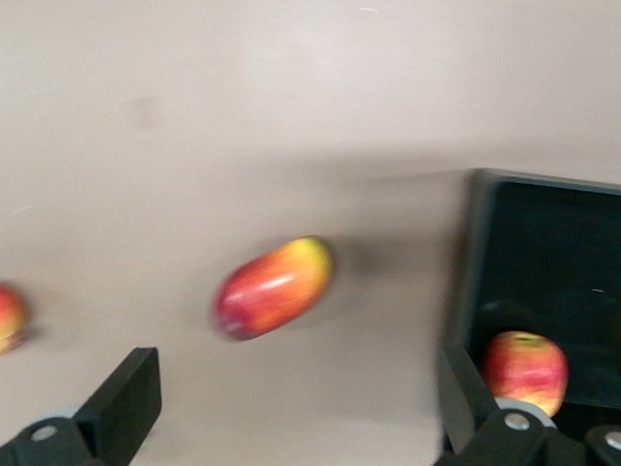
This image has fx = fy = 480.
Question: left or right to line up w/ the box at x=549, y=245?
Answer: right

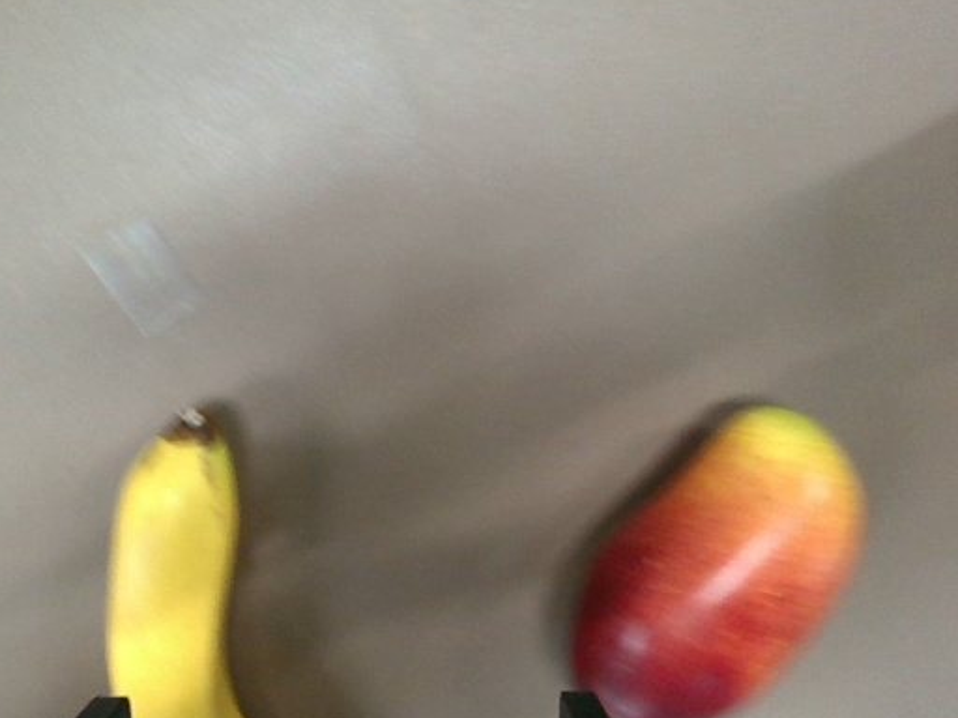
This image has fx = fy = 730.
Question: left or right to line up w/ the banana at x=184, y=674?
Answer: left

